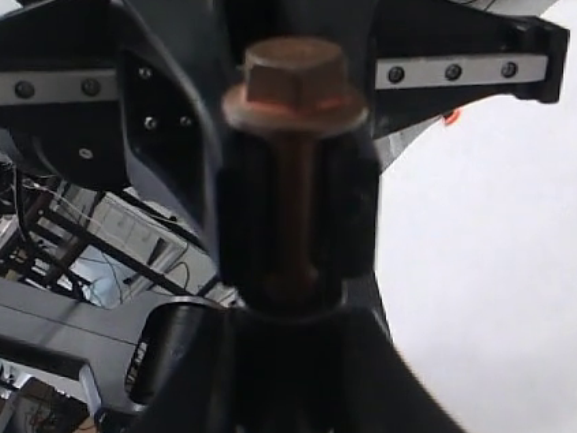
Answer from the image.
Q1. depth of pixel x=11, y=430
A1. roughly 103.0 inches

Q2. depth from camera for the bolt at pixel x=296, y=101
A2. roughly 3.1 inches

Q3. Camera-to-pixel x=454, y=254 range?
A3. roughly 20.4 inches

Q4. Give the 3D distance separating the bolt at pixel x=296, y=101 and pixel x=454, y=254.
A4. roughly 18.0 inches

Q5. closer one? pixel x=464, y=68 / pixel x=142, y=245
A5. pixel x=464, y=68

